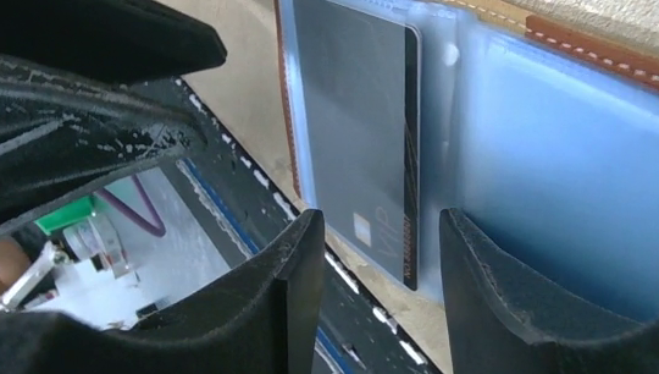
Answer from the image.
what is distance of the spot at pixel [144, 61] to the camera
Report lengths in millimeters. 181 millimeters
distance the spot at pixel [489, 43] and the spot at pixel [421, 28]
Report lengths in millimeters. 19 millimeters
distance camera the spot at pixel [489, 43]
Report lengths in millimeters. 108 millimeters
What distance is the spot at pixel [90, 127] from the camera at in millimeters? 147 millimeters
